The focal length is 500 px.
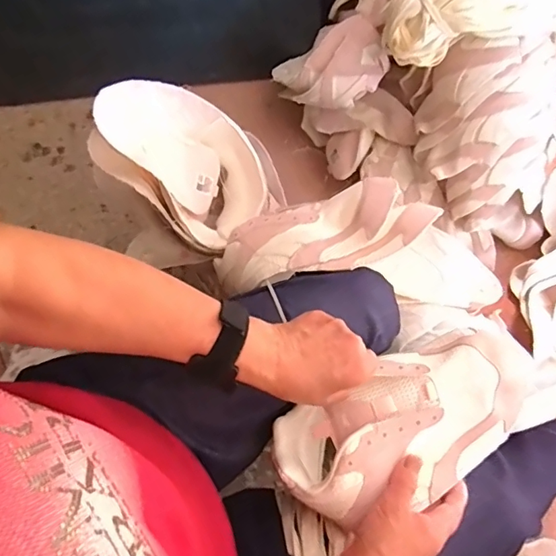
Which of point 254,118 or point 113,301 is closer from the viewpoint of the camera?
point 113,301

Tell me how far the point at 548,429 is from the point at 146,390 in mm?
509

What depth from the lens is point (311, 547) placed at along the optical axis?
439 millimetres

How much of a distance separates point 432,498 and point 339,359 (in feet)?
0.53

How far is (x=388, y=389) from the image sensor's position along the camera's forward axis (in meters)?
0.46

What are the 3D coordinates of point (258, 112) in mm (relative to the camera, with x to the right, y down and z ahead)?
(-39, -335, 1004)

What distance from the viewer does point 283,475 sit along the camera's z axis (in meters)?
0.44

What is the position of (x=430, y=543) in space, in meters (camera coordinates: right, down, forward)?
(0.120, 0.209, 0.390)

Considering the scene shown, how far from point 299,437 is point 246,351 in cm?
15.3

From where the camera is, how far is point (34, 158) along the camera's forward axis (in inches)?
40.22

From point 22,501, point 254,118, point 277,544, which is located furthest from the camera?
point 254,118

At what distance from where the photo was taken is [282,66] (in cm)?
92.8

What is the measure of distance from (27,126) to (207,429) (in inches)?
33.84

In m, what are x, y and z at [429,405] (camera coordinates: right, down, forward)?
(0.136, 0.115, 0.445)

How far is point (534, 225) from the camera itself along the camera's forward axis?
33.45 inches

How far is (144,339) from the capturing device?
1.091 ft

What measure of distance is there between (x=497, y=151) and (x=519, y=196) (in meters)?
0.10

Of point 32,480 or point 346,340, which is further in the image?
point 346,340

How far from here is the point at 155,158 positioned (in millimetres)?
567

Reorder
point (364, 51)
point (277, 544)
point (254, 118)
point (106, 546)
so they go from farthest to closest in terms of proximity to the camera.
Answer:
point (254, 118), point (364, 51), point (277, 544), point (106, 546)

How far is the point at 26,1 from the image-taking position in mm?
808

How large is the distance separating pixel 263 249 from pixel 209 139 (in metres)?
0.19

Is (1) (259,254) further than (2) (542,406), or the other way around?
(2) (542,406)
